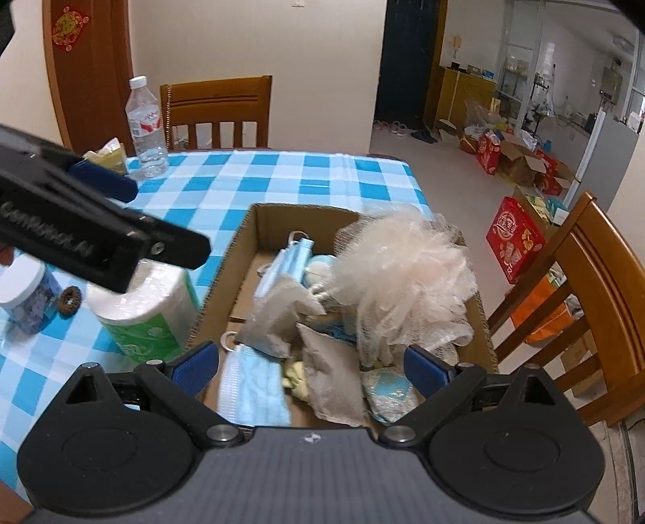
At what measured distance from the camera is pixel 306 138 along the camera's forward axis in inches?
81.99

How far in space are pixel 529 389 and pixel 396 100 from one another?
414.0 centimetres

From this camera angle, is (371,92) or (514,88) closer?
(371,92)

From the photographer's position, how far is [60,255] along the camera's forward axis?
6.7cm

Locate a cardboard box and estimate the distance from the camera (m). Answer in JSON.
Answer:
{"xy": [258, 222], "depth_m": 0.368}

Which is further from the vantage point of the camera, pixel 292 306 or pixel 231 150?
pixel 231 150

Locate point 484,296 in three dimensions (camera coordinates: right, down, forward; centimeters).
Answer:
(91.8, 10.0, 142.6)

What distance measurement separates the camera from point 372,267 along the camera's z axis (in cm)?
23.5

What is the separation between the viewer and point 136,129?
0.477 m

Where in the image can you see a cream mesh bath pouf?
[403, 274]

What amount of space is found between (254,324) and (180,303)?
0.230 feet

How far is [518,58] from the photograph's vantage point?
7.793ft

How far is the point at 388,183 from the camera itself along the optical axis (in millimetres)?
571

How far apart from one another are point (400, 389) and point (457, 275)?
0.111 metres

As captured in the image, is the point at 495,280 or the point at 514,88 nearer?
the point at 495,280

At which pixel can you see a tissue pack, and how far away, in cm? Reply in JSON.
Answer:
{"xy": [106, 154], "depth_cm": 54.0}

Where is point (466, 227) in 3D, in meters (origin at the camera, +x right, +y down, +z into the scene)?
(1.043, -0.338, 1.843)

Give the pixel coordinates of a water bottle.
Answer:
(147, 128)

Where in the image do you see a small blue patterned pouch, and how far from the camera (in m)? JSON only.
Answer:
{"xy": [390, 393], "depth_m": 0.241}

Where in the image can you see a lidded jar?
(25, 294)

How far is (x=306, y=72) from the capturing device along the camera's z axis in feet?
5.595

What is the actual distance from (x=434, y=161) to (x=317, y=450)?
300.7cm

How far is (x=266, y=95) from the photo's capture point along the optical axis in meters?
0.827
